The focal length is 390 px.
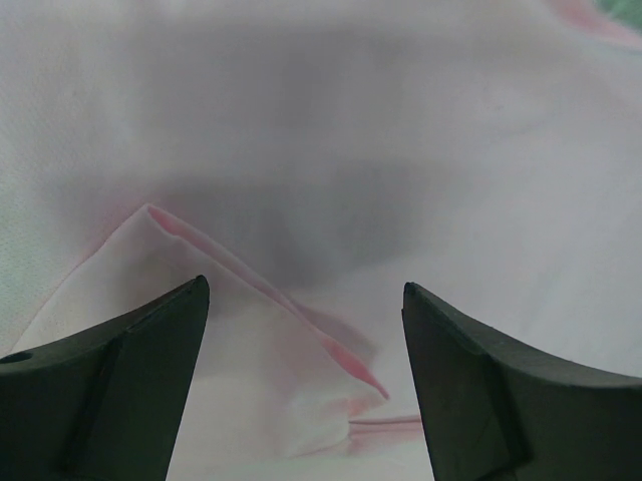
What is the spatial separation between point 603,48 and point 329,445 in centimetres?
25.0

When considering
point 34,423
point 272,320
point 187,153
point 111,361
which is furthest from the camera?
point 272,320

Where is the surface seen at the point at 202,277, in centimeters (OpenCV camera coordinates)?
(-4.6, 1.3, 15.4)

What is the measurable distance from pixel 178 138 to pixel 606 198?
23.5 centimetres

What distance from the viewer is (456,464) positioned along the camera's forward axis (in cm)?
9.0

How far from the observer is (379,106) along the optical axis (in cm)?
15.6

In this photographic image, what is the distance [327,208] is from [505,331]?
5.98 inches

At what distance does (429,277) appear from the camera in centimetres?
20.2

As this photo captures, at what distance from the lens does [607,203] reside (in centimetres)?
22.9

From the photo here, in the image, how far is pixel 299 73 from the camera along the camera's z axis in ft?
0.462

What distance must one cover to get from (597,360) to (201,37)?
0.341 metres

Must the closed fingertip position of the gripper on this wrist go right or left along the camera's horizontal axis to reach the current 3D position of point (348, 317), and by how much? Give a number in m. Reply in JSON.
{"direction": "right", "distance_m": 0.020}

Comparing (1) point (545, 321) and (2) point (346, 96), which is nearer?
(2) point (346, 96)

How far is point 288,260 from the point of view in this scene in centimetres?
16.9

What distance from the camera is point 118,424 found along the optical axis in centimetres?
8.6

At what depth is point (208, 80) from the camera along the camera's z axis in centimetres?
13.2

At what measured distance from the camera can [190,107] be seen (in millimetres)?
133

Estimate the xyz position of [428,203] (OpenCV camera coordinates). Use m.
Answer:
(0.051, -0.018, 0.183)

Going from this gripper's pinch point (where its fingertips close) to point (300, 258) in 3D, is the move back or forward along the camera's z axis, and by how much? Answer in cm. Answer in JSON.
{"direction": "forward", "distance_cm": 2.2}

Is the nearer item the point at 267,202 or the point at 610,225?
the point at 267,202

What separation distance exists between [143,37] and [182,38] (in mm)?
11

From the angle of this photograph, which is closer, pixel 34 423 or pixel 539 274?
pixel 34 423

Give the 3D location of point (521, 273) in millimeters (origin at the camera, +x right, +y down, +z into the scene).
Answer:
(116, 17, 226)

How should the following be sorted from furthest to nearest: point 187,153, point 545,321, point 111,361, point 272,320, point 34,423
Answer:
point 545,321
point 272,320
point 187,153
point 111,361
point 34,423

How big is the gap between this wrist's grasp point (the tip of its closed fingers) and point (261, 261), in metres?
0.026

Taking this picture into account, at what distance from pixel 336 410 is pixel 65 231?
160mm

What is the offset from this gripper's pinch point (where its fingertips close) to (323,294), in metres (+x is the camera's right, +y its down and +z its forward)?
(0.008, 0.006, 0.034)
